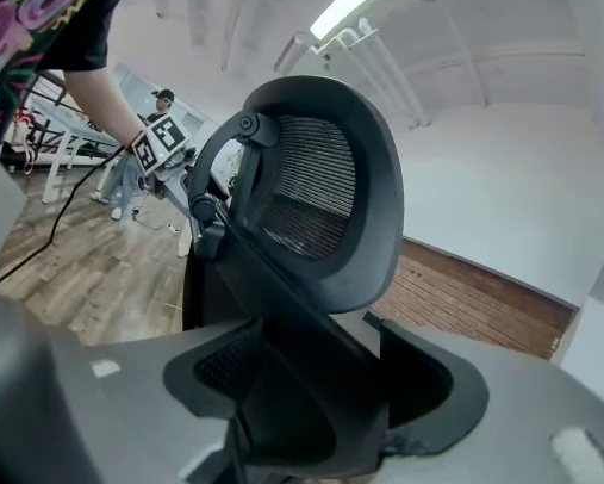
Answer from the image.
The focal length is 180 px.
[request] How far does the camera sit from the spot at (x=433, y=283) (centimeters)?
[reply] Somewhere near 107.1 cm.
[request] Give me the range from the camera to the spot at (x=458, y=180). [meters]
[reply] The depth is 1.023 m.
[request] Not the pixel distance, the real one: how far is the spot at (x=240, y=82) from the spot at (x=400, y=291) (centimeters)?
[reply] approx 564.2 cm
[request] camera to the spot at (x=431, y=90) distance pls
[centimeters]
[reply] 121.6 cm, roughly.
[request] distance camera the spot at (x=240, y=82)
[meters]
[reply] Close to 3.650 m.
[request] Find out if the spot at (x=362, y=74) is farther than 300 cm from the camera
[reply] no
